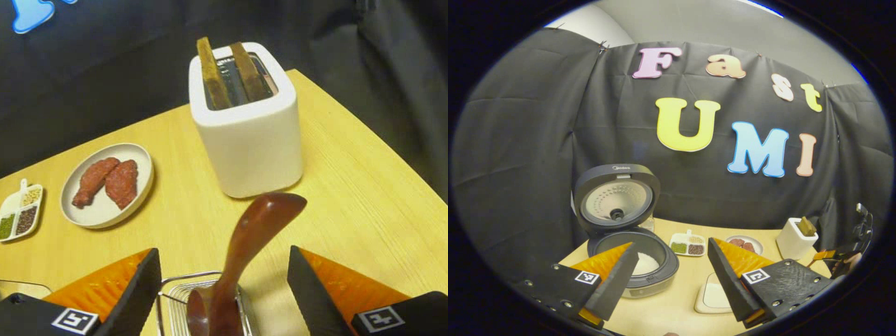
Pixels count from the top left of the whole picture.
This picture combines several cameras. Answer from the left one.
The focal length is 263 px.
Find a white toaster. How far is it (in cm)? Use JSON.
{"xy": [246, 131], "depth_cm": 27.5}
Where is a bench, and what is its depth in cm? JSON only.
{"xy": [370, 213], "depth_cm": 29.4}
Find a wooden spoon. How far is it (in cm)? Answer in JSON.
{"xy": [234, 271], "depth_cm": 15.9}
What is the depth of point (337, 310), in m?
0.075
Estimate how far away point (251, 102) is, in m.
0.283
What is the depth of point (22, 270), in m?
0.324
